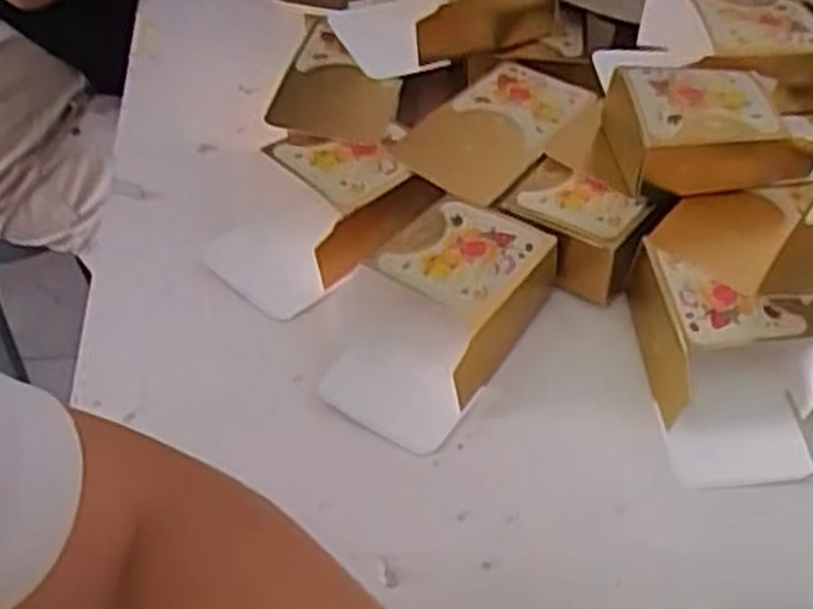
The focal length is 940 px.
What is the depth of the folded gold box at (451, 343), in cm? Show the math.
Edges: (504, 214), (356, 423)
Physical span ≈ 13.2 cm
Apparent span = √((504 - 356)² + (423 - 214)²) = 256 px
Depth = focal length · physical span / apparent span = 940 · 13.2 / 256 = 48.5 cm
